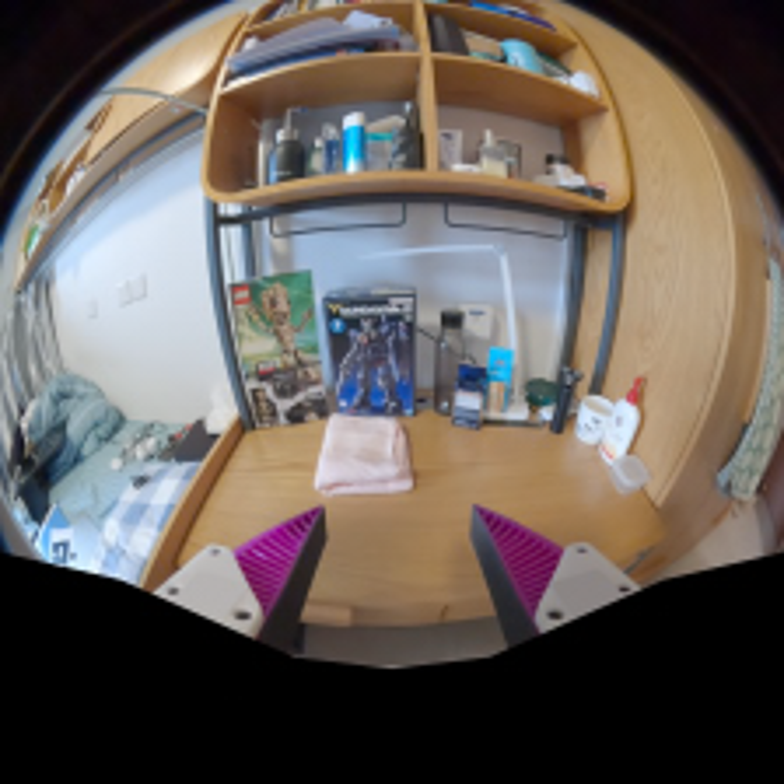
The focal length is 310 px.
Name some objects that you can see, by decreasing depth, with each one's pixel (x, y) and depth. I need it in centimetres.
1. dark green jar: [537, 393], 77.9 cm
2. white desk lamp: [519, 411], 73.4 cm
3. clear water bottle: [449, 351], 69.9 cm
4. small blue box: [470, 386], 67.6 cm
5. small blue box: [502, 362], 66.6 cm
6. Gundam model box: [372, 330], 64.9 cm
7. Gundam model box: [274, 316], 63.9 cm
8. white cup: [593, 414], 58.9 cm
9. pink folded towel: [358, 453], 58.1 cm
10. white glue bottle: [624, 421], 50.0 cm
11. black cylindrical bottle: [288, 155], 41.1 cm

